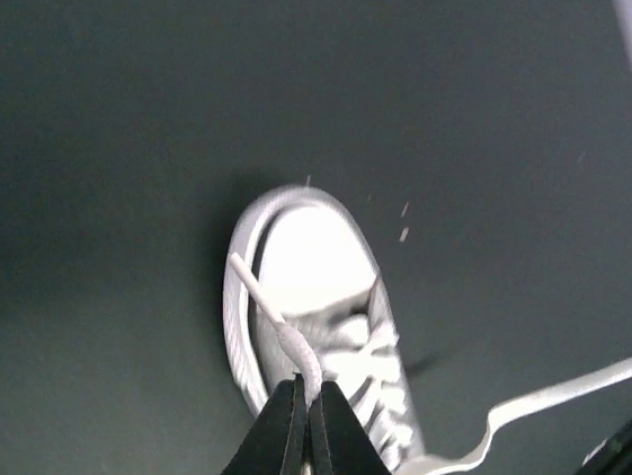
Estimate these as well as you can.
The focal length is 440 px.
Camera distance of point (630, 272), in centimetres?

48.8 cm

Work out how far point (525, 430) is from the camera's viewpoint. Measure in centimetres.

34.0 cm

I need to know: is point (450, 369) nearer the camera than point (125, 404) is? Yes or no?

No

Find out if point (496, 302) is farther than 90 cm from the camera
Yes or no?

No

